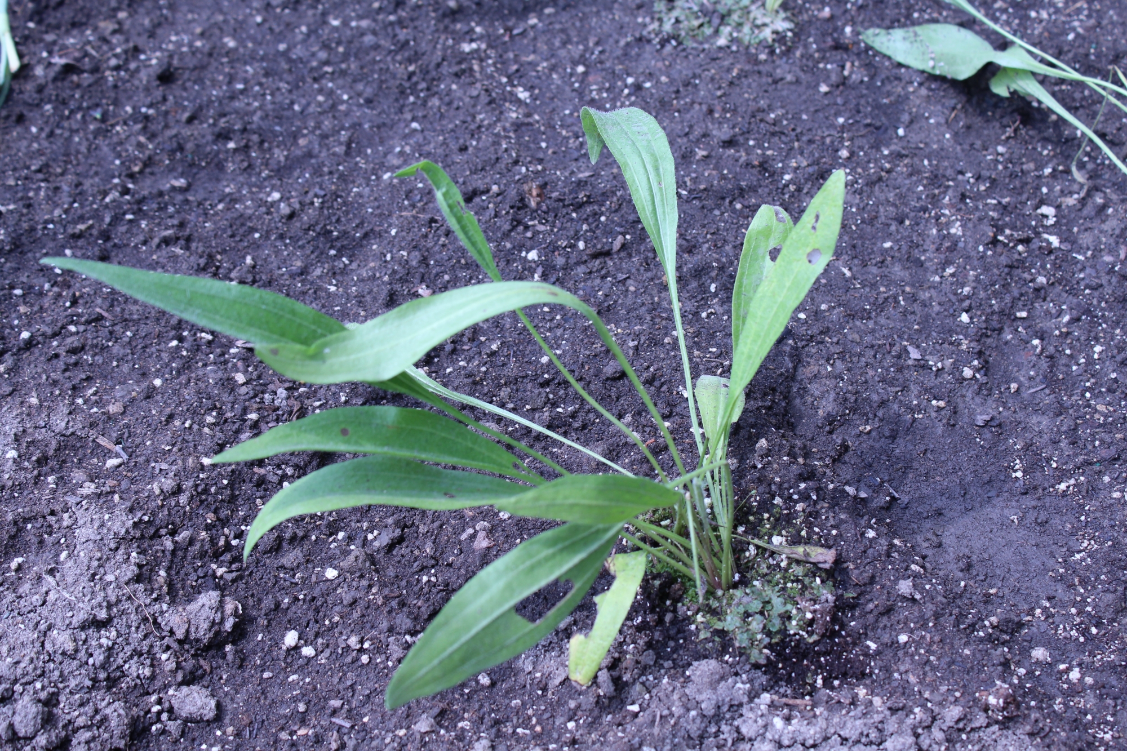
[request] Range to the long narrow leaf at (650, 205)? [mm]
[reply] 542 millimeters
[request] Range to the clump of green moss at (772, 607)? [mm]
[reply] 520 millimeters
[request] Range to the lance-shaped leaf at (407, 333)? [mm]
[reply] 405 millimeters
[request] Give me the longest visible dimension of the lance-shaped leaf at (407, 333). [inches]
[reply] 4.8 inches
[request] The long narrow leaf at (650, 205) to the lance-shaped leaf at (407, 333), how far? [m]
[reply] 0.189 meters
